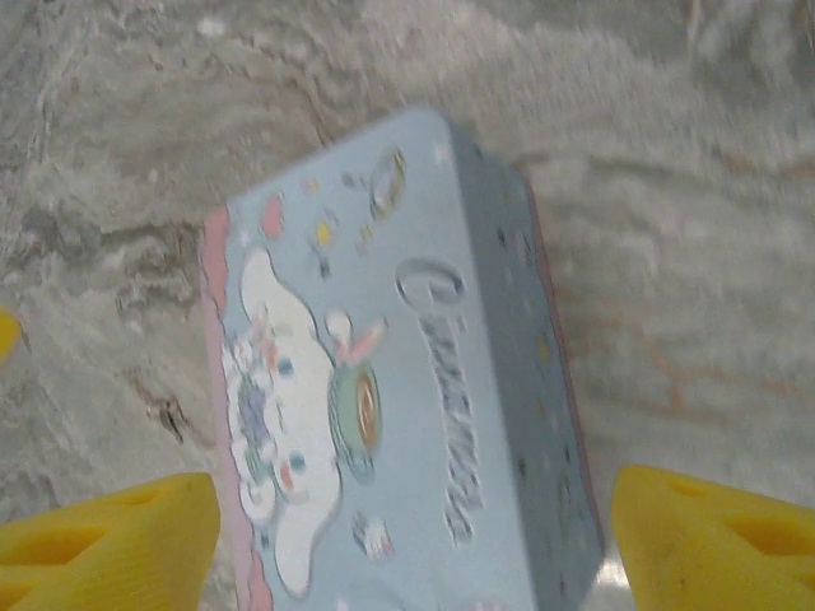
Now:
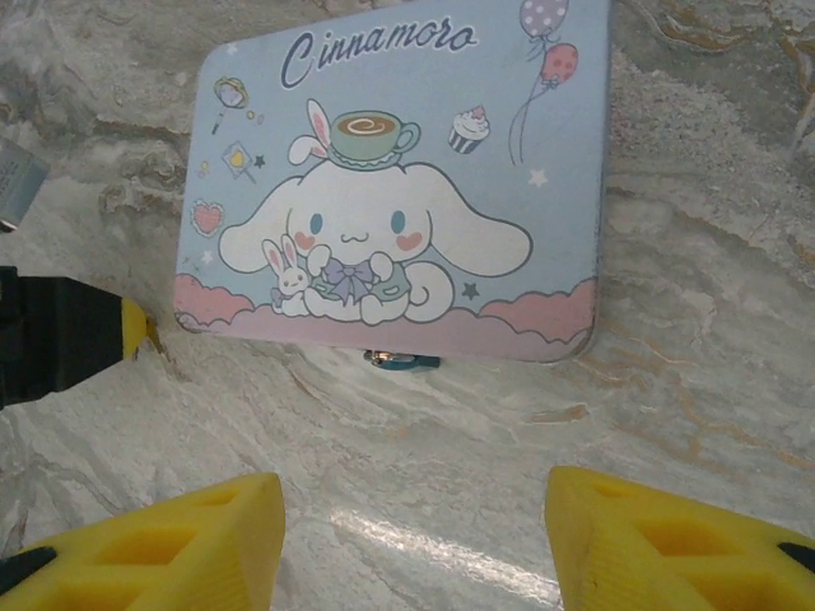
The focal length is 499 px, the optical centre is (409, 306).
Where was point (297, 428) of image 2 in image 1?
hidden
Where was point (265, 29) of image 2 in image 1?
[206, 111]
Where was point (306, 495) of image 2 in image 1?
hidden
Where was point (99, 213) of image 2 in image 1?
[118, 313]
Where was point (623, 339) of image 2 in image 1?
[575, 305]
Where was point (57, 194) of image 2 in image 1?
[86, 306]
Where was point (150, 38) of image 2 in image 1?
[125, 150]
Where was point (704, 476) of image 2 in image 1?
[694, 430]
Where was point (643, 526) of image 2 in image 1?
on the gripper
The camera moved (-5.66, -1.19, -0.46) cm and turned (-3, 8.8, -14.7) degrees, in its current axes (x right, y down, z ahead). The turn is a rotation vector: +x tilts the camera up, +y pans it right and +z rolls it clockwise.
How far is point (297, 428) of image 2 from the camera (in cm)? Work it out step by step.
Match in image 1: hidden, so can't triangulate
Depth ≈ 27.3 cm
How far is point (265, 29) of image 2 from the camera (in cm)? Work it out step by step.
Match in image 1: (206, 111)
Lens distortion: small
With the camera's turn undone = (206, 111) rotated by (3, -8.8, 14.7) degrees = (172, 5)
Shift in x = 172 − 265 = -93 px
Pixels from centre = 172 − 409 = -237 px
Depth = (focal length × move right − pixels from centre × move ahead) ÷ shift = (499 × (-5.66) − (-237) × (-0.46)) ÷ (-93) = (-2824.34 − 109.02) ÷ (-93) = -2933.36 ÷ (-93) = 31.5 cm
